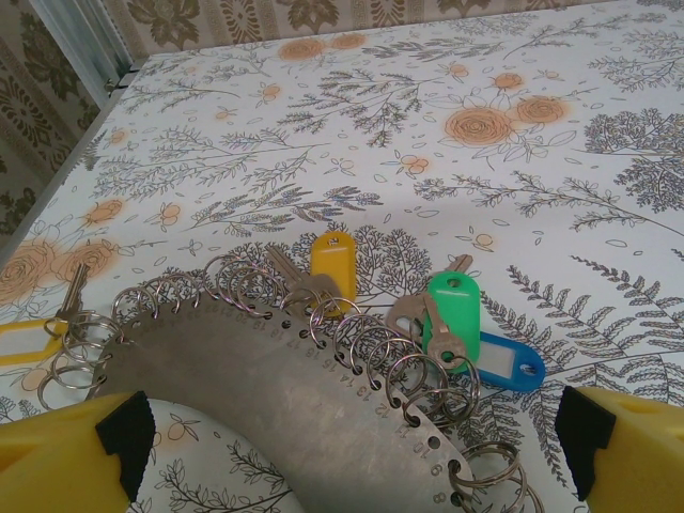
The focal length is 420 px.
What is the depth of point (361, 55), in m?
0.334
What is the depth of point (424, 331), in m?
0.171
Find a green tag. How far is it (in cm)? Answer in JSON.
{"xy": [454, 305], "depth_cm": 17.2}
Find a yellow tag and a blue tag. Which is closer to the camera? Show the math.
Yellow tag: at (333, 266), depth ≈ 20.0 cm
Blue tag: at (508, 364), depth ≈ 16.1 cm
Comparison: 16.1 < 20.0
Closer: blue tag
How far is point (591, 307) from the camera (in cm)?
17.3
